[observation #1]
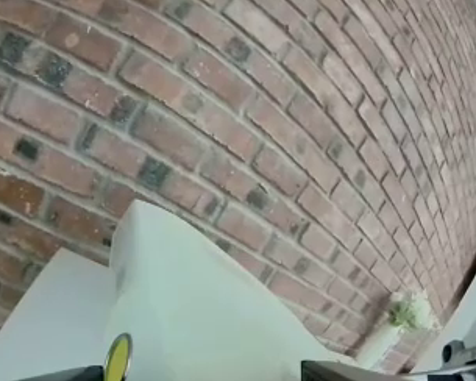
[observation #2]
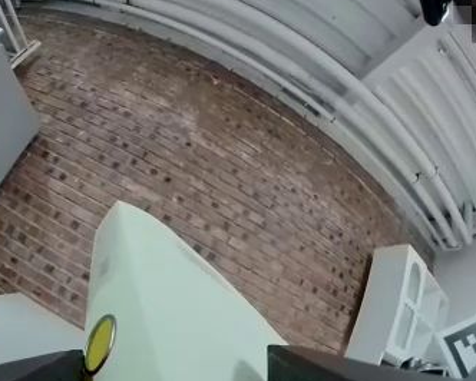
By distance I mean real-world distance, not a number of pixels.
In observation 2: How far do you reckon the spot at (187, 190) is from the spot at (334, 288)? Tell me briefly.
approx 105.7 cm
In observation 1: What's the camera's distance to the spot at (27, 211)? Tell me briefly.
About 27.0 cm.
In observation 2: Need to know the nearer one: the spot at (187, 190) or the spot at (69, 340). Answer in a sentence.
The spot at (69, 340) is closest.
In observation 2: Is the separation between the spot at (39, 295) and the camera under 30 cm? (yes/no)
no
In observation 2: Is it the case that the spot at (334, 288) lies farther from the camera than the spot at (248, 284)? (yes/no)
yes
